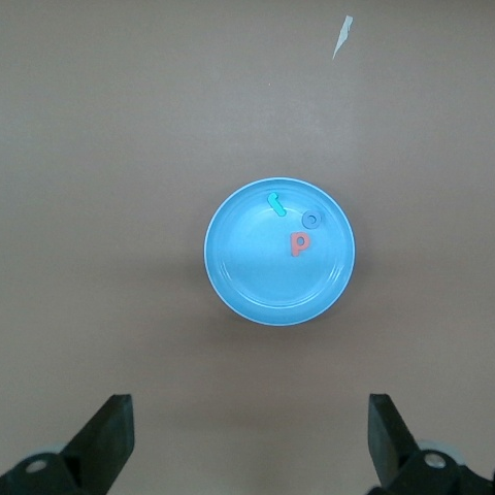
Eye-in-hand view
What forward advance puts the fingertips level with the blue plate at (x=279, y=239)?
383 mm.
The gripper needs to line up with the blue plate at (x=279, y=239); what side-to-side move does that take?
13 mm to the right.
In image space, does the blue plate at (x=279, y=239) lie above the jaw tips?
Yes.
